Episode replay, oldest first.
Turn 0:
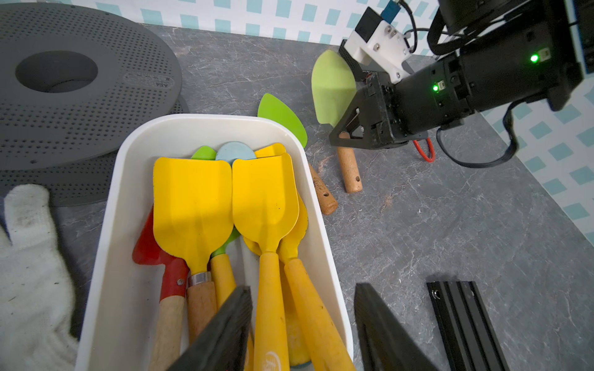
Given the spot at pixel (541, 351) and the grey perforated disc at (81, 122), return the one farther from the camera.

the spot at pixel (541, 351)

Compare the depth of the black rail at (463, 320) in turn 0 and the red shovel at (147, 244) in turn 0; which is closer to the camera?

the red shovel

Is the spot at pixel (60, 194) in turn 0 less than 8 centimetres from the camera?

no

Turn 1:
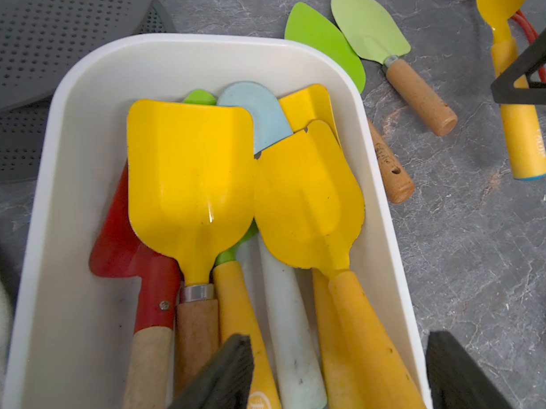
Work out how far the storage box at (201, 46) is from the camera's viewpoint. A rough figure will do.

18 centimetres

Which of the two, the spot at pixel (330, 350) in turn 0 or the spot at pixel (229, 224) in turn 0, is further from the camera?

the spot at pixel (229, 224) in turn 0

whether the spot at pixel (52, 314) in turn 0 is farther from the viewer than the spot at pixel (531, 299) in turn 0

no

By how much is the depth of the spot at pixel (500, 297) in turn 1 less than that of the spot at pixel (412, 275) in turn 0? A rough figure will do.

6 centimetres

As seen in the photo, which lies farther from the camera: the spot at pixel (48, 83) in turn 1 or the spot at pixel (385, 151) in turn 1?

the spot at pixel (385, 151) in turn 1

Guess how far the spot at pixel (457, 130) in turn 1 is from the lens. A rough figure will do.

26 centimetres

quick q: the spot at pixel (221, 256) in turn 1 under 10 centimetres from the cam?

no

